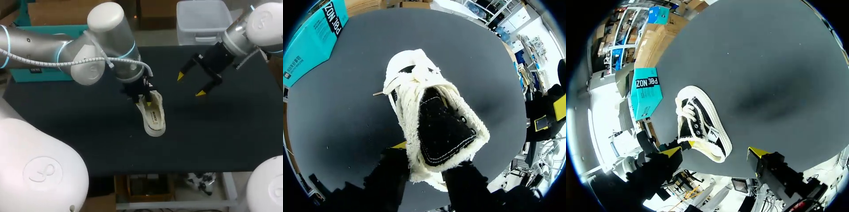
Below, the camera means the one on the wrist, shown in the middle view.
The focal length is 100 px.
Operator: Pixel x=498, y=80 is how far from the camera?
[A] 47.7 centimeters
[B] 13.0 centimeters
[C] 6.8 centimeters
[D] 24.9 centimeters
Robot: D
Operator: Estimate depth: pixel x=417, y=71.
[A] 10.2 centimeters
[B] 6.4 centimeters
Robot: A
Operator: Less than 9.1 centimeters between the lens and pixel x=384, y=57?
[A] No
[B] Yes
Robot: A
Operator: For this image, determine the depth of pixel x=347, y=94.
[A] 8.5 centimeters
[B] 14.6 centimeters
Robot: B
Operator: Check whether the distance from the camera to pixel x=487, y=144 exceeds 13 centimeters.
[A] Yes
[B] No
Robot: A
